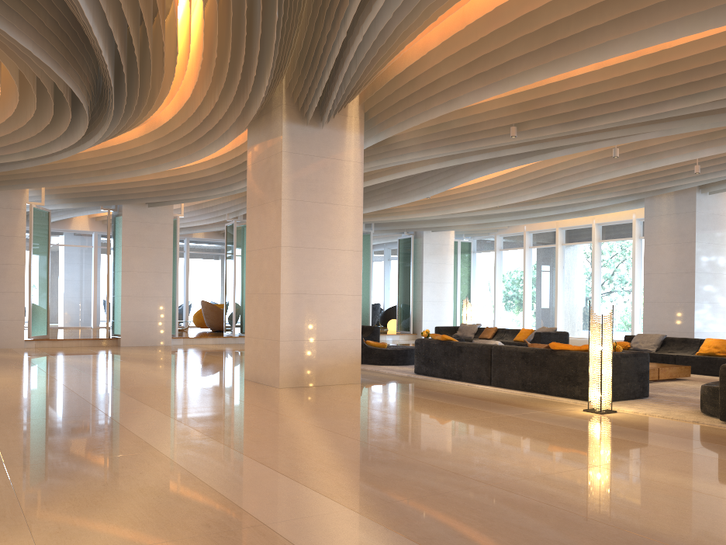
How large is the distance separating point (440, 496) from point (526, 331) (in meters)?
12.1

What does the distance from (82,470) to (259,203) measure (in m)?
5.75

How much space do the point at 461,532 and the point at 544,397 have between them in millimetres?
5276

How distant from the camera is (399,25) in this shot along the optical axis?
6877mm

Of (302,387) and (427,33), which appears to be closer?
(427,33)

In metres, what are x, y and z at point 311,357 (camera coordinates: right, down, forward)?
(-0.70, 1.15, 9.33)

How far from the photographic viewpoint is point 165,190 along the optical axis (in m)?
16.3

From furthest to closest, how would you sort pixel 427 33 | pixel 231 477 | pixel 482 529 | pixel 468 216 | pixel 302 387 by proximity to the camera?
1. pixel 468 216
2. pixel 302 387
3. pixel 427 33
4. pixel 231 477
5. pixel 482 529

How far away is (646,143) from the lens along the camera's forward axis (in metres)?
11.1

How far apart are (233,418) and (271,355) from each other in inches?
105

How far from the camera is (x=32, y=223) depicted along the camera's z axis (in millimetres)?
16770

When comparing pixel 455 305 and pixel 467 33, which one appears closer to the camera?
pixel 467 33

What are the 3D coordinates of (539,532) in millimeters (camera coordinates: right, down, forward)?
(873, 1285, 3314)

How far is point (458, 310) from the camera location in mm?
23381

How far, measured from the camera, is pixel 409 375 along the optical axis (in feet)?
35.4

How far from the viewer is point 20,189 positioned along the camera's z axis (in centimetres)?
1661

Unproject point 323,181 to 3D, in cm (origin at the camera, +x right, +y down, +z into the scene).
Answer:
(-53, -124, 952)

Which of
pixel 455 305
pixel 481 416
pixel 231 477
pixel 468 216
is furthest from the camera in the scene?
pixel 455 305

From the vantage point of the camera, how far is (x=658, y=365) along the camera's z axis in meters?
10.5

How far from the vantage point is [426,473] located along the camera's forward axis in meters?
4.49

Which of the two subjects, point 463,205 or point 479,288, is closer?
point 463,205

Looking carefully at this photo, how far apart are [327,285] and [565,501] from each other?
5987 millimetres

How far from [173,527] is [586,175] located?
445 inches
